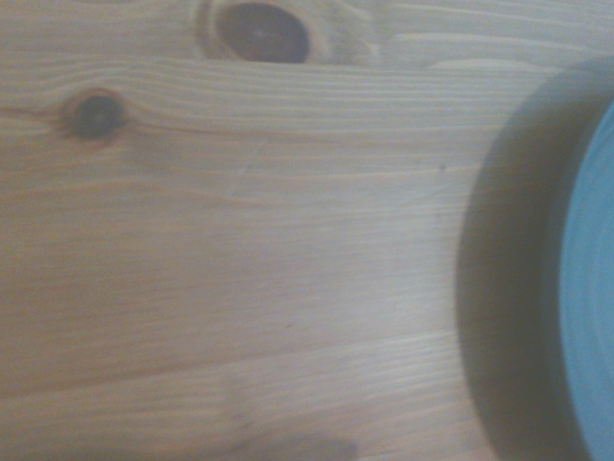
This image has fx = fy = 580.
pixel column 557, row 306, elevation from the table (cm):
2.7
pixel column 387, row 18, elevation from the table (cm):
0.0
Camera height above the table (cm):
17.6
